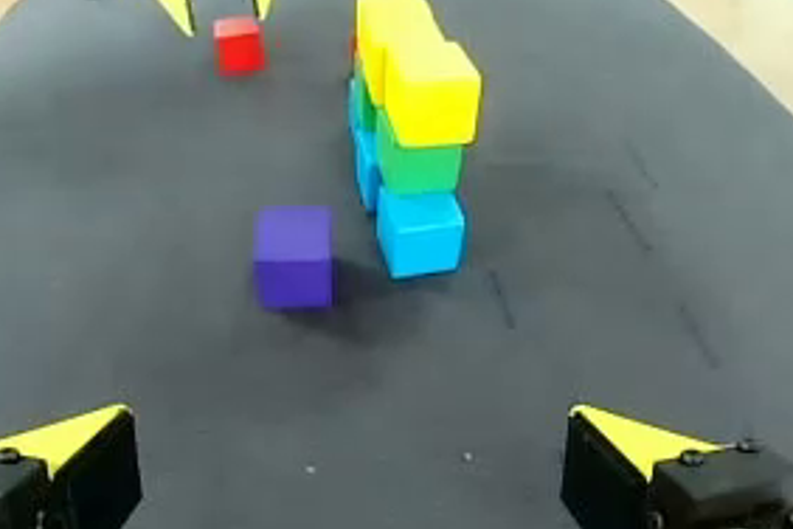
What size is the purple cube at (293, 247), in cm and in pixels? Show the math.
Actual span ≈ 4.1 cm
Opposite edges: (293, 206), (293, 308)
Span in the image = 308 − 206 = 102 px
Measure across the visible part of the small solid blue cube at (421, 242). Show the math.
Actual span ≈ 3.4 cm
Opposite edges: (421, 195), (421, 274)
Span in the image = 274 − 195 = 79 px
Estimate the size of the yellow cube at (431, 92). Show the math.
Actual span ≈ 3.5 cm
Opposite edges: (386, 92), (479, 92)
Span in the image = 479 − 386 = 93 px
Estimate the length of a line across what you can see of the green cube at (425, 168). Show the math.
Actual span ≈ 3.8 cm
Opposite edges: (377, 145), (458, 184)
Span in the image = √((458 − 377)² + (184 − 145)²) = 90 px
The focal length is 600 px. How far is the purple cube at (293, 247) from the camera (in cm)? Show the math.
Depth = focal length × actual span / span in the image = 600 × 4.1 / 102 = 24.1 cm
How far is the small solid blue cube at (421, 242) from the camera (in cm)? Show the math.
Depth = focal length × actual span / span in the image = 600 × 3.4 / 79 = 25.8 cm
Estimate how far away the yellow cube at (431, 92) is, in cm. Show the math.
Depth = focal length × actual span / span in the image = 600 × 3.5 / 93 = 22.6 cm
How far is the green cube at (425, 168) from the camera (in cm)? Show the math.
Depth = focal length × actual span / span in the image = 600 × 3.8 / 90 = 25.3 cm
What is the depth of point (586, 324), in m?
0.237
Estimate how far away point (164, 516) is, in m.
0.173
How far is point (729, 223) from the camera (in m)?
0.285
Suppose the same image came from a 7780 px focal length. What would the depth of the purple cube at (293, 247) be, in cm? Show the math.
Depth = focal length × actual span / span in the image = 7780 × 4.1 / 102 = 312.7 cm
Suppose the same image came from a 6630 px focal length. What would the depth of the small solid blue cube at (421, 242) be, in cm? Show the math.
Depth = focal length × actual span / span in the image = 6630 × 3.4 / 79 = 285.3 cm
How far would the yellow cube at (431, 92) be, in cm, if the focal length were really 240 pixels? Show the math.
Depth = focal length × actual span / span in the image = 240 × 3.5 / 93 = 9.0 cm
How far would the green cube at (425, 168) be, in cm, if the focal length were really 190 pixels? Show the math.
Depth = focal length × actual span / span in the image = 190 × 3.8 / 90 = 8.0 cm
